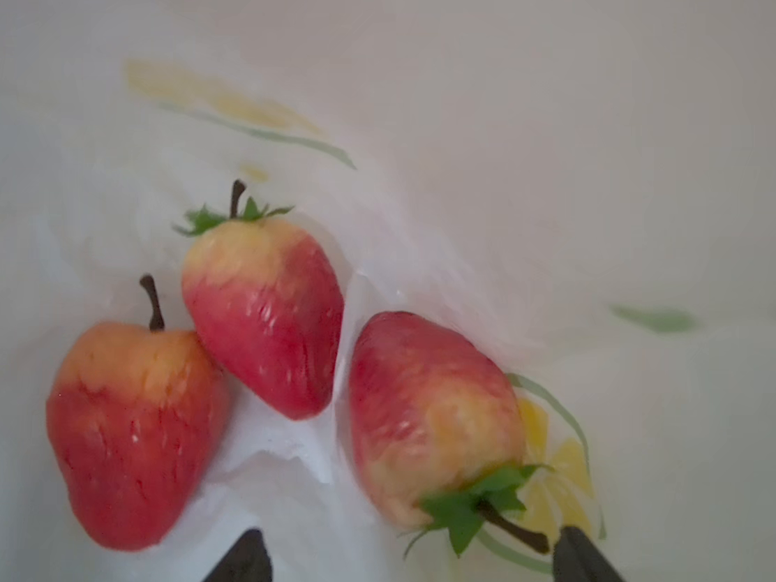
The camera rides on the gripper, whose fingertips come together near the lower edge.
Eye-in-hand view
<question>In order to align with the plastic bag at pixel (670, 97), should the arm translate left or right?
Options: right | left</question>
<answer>right</answer>
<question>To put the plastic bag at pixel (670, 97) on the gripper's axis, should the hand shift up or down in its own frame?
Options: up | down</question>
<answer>up</answer>
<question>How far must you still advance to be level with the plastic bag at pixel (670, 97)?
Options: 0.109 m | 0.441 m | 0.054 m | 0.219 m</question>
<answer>0.219 m</answer>
